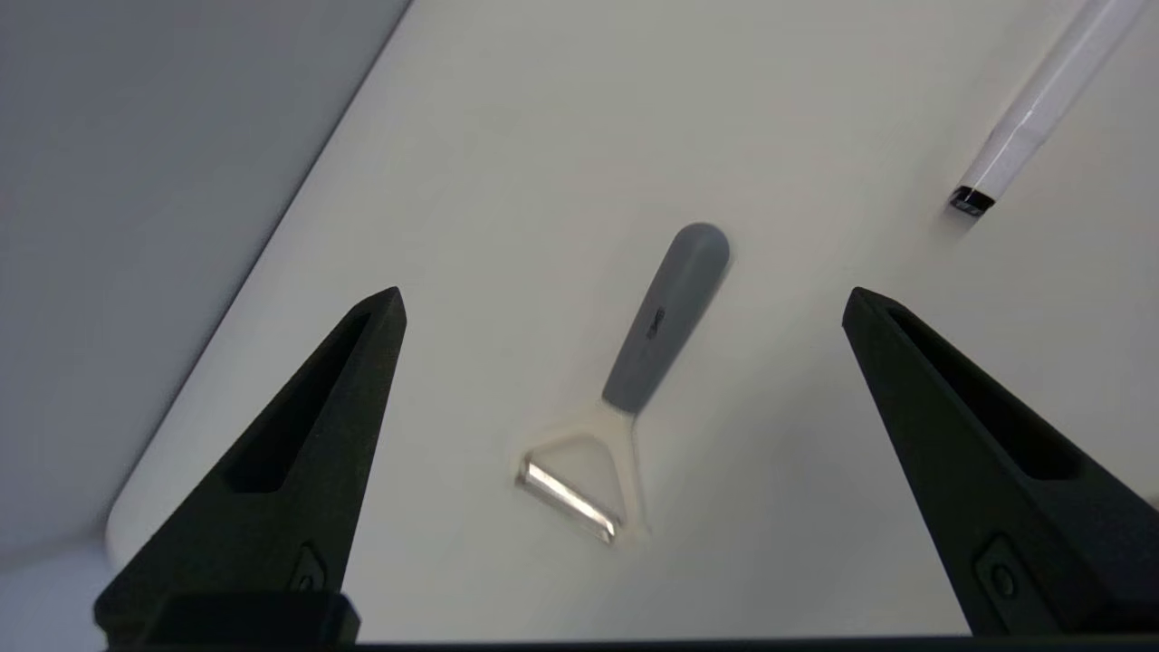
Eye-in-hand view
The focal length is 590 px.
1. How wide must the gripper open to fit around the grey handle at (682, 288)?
about 2.3 cm
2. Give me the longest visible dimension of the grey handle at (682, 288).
about 8.5 cm
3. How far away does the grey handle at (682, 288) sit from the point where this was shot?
about 23.4 cm
